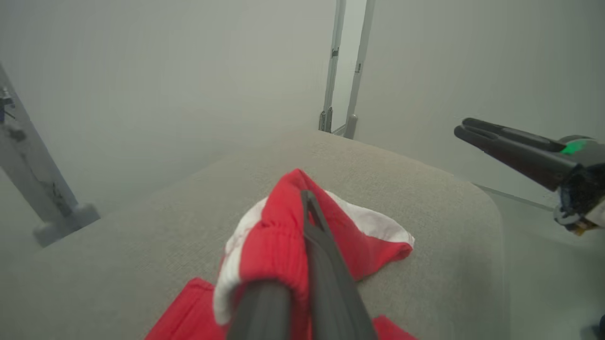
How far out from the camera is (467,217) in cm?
35.1

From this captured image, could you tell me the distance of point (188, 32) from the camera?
1.756 ft

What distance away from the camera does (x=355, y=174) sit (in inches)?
16.62

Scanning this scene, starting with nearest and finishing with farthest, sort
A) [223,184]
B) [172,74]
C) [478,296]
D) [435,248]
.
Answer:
[478,296] < [435,248] < [223,184] < [172,74]

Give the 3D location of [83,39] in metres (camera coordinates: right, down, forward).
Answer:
(-0.402, -0.256, 0.400)

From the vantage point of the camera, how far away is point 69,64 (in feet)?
1.312

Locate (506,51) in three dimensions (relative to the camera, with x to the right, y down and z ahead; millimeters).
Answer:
(635, -401, 693)

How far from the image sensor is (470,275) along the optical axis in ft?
0.886

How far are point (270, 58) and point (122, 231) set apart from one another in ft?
2.182

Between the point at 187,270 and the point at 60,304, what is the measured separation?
4.61 inches

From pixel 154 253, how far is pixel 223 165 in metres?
0.211

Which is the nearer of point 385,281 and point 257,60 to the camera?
point 385,281

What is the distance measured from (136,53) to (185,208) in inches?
15.29

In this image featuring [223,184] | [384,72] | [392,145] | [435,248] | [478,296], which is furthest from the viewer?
[392,145]

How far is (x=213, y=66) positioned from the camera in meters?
0.618

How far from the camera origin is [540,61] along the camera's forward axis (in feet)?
2.175

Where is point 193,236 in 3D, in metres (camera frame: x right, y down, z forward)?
(-0.134, 0.070, 0.282)

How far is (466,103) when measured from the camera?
2.633 feet

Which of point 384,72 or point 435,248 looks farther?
point 384,72

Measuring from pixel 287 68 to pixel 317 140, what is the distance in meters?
0.422

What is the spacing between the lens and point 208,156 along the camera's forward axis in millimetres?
727

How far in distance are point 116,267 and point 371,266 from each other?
0.274 meters

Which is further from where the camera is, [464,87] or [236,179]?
[464,87]
